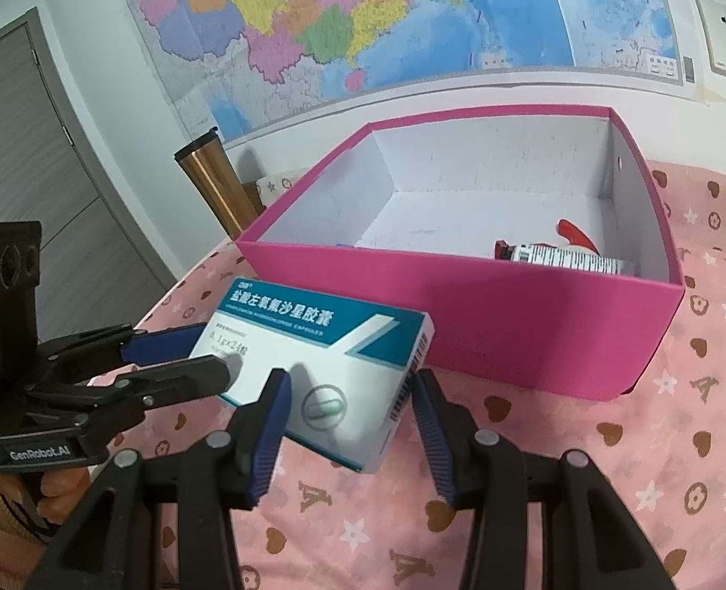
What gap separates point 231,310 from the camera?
165 mm

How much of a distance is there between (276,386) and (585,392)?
0.178 m

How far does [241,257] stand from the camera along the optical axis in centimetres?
47.1

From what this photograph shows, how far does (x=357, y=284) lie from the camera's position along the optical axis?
0.647ft

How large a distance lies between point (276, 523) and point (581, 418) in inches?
8.07

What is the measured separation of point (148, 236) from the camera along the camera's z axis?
48.03 inches

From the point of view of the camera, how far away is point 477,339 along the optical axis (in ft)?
0.577

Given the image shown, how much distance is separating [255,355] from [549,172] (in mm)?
336

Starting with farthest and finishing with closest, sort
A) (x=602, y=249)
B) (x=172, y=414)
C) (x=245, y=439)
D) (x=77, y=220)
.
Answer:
(x=77, y=220) > (x=172, y=414) > (x=602, y=249) > (x=245, y=439)

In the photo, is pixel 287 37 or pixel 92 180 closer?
pixel 287 37

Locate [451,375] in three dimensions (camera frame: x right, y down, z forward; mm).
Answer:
(63, 56, 216)

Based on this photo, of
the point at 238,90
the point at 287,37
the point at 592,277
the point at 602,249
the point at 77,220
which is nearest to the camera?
the point at 592,277

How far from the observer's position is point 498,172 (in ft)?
1.076

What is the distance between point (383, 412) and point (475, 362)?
0.109 m

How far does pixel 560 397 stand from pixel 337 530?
16.2cm

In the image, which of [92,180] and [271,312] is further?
[92,180]

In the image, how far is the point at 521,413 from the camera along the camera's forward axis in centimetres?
17.5

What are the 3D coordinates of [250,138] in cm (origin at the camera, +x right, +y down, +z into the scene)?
(-21.4, -30.2, 54.3)

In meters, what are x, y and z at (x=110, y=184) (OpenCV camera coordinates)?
(-1.095, -0.490, 1.020)

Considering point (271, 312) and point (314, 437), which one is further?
point (271, 312)

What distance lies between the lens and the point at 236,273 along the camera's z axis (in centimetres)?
43.9

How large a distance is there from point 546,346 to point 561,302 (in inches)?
1.39

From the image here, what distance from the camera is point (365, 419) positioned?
0.360 feet
